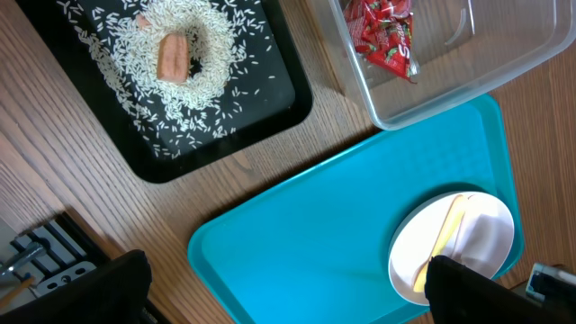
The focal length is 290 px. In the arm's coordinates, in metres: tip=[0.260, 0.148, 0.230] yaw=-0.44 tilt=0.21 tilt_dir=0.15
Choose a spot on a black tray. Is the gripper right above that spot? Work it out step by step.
Black tray: at (266, 118)
Spot straight below the gripper: (251, 121)
Offset right in the picture ≈ 0.017 m
Offset up in the picture ≈ 0.004 m
Picture right, in the arm's axes = (cos(yaw), sin(yaw)) = (cos(-0.44), sin(-0.44)) = (0.905, -0.426)
Picture up, in the arm's axes = (-sin(yaw), cos(yaw)) = (0.426, 0.905)
Move = offset right × picture right + offset up × picture up = 0.017 × (0.905, -0.426) + 0.004 × (0.426, 0.905) = (0.017, -0.004) m
Target = tip + move = (0.260, 0.148) + (0.017, -0.004) = (0.277, 0.144) m
Length of the move = √(0.017² + (-0.004)²) = 0.017 m
Lined up (within 0.02 m)? 0.017 < 0.02, so yes
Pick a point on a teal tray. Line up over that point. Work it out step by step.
Teal tray: at (289, 256)
Spot straight below the gripper: (251, 121)
Offset right in the picture ≈ 0.045 m
Offset up in the picture ≈ -0.179 m
Picture right, in the arm's axes = (cos(yaw), sin(yaw)) = (cos(-0.44), sin(-0.44)) = (0.905, -0.426)
Picture up, in the arm's axes = (-sin(yaw), cos(yaw)) = (0.426, 0.905)
Move = offset right × picture right + offset up × picture up = 0.045 × (0.905, -0.426) + (-0.179) × (0.426, 0.905) = (-0.036, -0.181) m
Target = tip + move = (0.260, 0.148) + (-0.036, -0.181) = (0.224, -0.033) m
Length of the move = √((-0.036)² + (-0.181)²) = 0.185 m
Already lined up (within 0.02 m)? 0.185 ≥ 0.02, so no
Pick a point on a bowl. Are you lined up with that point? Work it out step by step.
Bowl: at (479, 246)
Spot straight below the gripper: (251, 121)
Offset right in the picture ≈ 0.325 m
Offset up in the picture ≈ -0.188 m
Picture right, in the arm's axes = (cos(yaw), sin(yaw)) = (cos(-0.44), sin(-0.44)) = (0.905, -0.426)
Picture up, in the arm's axes = (-sin(yaw), cos(yaw)) = (0.426, 0.905)
Move = offset right × picture right + offset up × picture up = 0.325 × (0.905, -0.426) + (-0.188) × (0.426, 0.905) = (0.214, -0.309) m
Target = tip + move = (0.260, 0.148) + (0.214, -0.309) = (0.474, -0.161) m
Length of the move = √(0.214² + (-0.309)²) = 0.376 m
Lined up (within 0.02 m)? 0.376 ≥ 0.02, so no
